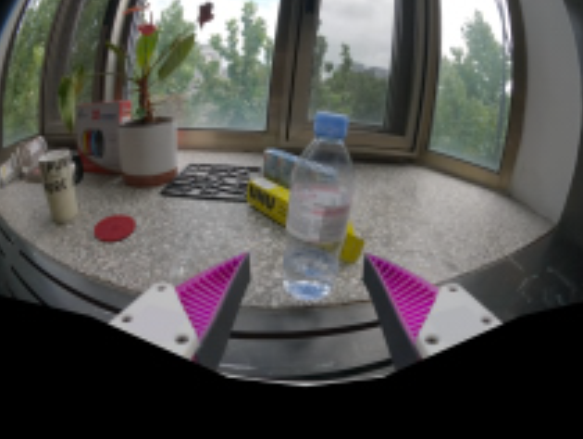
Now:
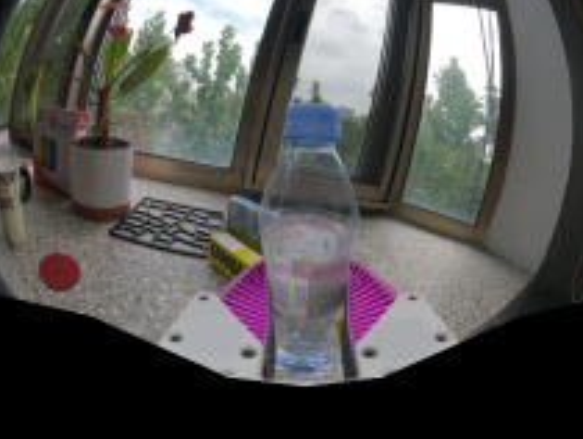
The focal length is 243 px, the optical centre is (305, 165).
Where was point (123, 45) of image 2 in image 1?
[153, 39]
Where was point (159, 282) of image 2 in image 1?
[206, 221]
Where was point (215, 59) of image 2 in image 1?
[240, 35]
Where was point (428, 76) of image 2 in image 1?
[443, 30]
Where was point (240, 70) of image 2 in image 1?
[267, 42]
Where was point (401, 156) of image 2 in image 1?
[423, 107]
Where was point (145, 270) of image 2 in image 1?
[194, 215]
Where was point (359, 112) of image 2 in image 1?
[379, 68]
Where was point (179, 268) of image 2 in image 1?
[223, 210]
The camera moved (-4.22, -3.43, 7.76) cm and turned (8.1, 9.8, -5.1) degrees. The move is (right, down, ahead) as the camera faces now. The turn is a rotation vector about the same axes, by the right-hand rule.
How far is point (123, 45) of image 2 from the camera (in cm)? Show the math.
Match in image 1: (153, 39)
Lens distortion: too large to triangulate
Depth ≈ 39.9 cm
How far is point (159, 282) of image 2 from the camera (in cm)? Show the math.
Match in image 1: (206, 221)
Lens distortion: too large to triangulate
Depth ≈ 27.6 cm
